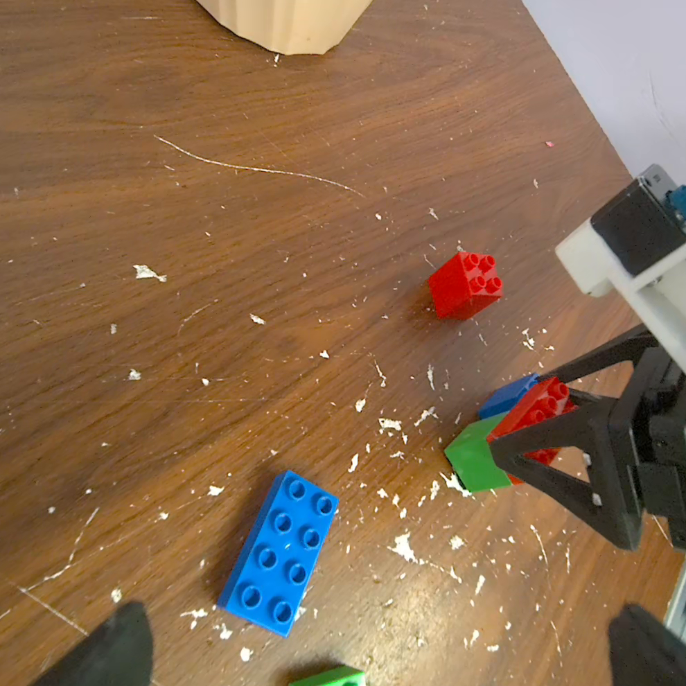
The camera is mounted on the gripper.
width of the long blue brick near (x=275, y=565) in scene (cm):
3.4
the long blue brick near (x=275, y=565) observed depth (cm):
21.4
